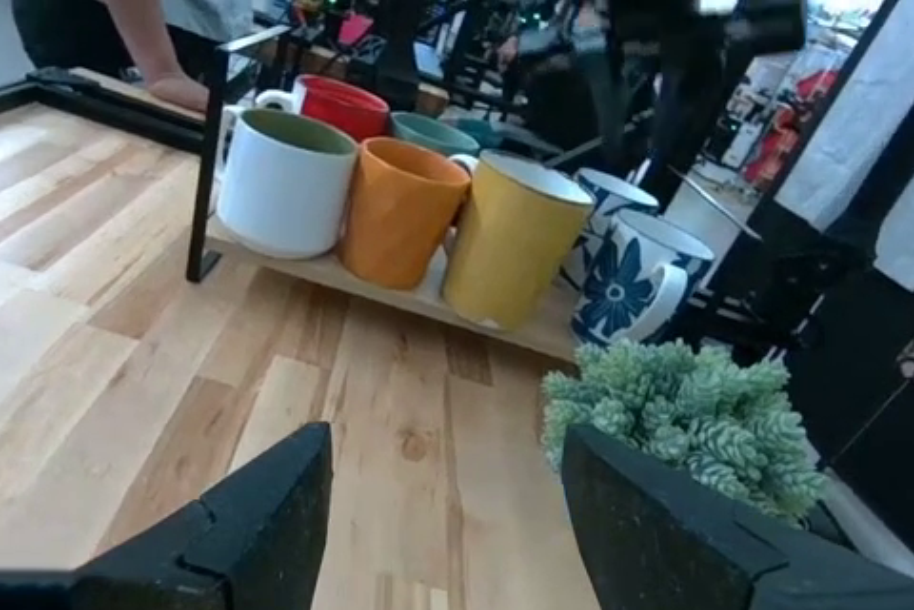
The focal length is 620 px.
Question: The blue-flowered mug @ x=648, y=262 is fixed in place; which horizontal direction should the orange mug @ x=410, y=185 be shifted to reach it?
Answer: right

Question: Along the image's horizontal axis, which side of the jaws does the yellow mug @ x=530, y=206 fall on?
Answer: right

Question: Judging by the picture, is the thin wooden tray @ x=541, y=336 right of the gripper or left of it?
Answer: right

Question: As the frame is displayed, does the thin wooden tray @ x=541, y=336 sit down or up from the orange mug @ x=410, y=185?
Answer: down

